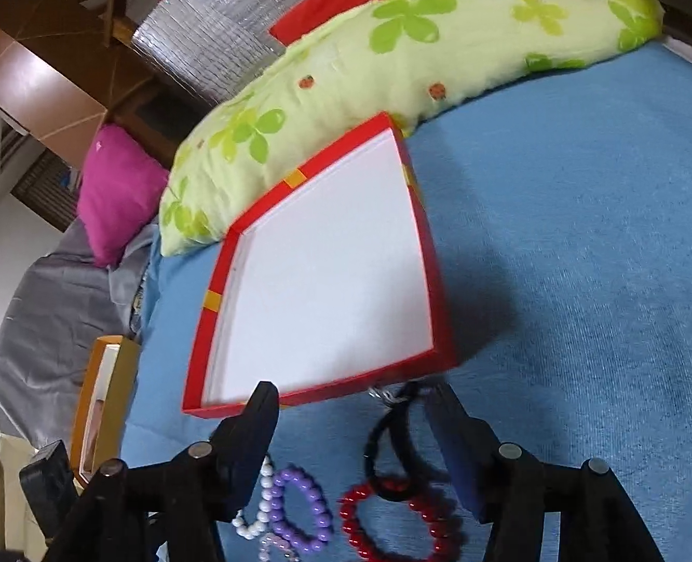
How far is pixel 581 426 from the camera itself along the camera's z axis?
100mm

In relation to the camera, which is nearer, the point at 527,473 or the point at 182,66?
the point at 527,473

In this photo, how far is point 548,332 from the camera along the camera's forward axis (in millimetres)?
133

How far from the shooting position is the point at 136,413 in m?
0.428

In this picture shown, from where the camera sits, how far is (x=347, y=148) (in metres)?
0.328

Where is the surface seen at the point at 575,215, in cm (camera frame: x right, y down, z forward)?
(13.6, -4.1, 15.2)

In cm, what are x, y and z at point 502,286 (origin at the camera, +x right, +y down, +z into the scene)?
(8.7, 0.2, 16.3)

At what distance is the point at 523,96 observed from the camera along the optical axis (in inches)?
8.82

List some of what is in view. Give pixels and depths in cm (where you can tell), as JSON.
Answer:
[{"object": "magenta cushion", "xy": [119, 193], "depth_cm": 69.9}, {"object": "red bracelet", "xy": [396, 530]}]

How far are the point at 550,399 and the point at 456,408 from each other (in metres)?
0.066

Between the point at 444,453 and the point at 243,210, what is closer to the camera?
the point at 444,453

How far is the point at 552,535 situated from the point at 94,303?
976 millimetres

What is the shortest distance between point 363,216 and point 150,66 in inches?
41.00

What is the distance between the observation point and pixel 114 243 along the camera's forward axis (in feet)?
2.426

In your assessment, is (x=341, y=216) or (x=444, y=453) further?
(x=341, y=216)

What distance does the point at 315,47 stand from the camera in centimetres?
30.6

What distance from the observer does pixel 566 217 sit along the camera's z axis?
0.155 meters

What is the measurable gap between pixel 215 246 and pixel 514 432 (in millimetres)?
503
